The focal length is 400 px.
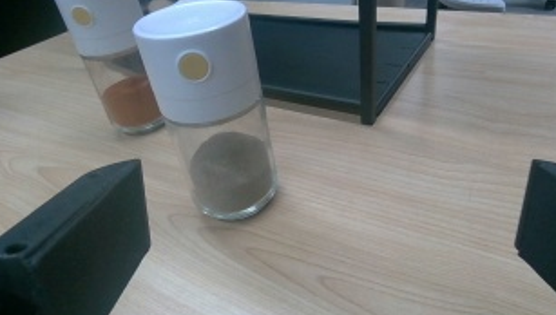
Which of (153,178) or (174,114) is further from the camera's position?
(153,178)

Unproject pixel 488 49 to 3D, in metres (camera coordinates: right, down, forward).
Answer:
(0.265, -0.136, 0.478)

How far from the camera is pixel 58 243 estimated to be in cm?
6.4

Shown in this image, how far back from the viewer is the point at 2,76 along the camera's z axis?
0.613m

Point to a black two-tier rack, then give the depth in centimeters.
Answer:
[366, 46], 32.7 centimeters

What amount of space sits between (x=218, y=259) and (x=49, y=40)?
667 mm

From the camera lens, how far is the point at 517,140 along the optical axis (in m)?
0.331

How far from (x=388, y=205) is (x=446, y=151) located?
0.086 meters

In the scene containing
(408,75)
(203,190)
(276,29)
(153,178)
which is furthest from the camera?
(276,29)

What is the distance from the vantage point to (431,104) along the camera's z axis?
0.398 m

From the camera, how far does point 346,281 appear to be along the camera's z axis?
0.245 m

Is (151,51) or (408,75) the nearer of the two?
(151,51)

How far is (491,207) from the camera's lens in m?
0.276

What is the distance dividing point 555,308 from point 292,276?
150 mm

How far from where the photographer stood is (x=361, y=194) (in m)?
0.306

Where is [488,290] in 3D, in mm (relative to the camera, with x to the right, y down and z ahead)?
(123, 78, 225)

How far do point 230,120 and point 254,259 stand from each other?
96mm

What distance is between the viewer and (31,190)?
1.177 feet
